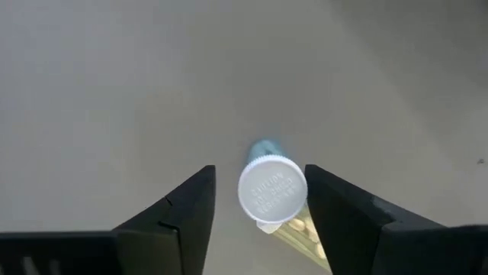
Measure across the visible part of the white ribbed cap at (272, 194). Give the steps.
Actual span: about 2.9 cm
Opposite edges: (272, 155), (272, 224)
Span in pixels = 224 - 155 = 69 px
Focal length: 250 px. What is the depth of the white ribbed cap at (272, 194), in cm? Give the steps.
Depth = focal length * actual span / span in pixels = 250 * 2.9 / 69 = 10.5 cm
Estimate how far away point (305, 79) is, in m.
0.15
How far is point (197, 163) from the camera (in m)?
0.16
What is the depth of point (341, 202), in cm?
7.4
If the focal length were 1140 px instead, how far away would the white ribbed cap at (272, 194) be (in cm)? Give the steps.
Depth = focal length * actual span / span in pixels = 1140 * 2.9 / 69 = 47.9 cm
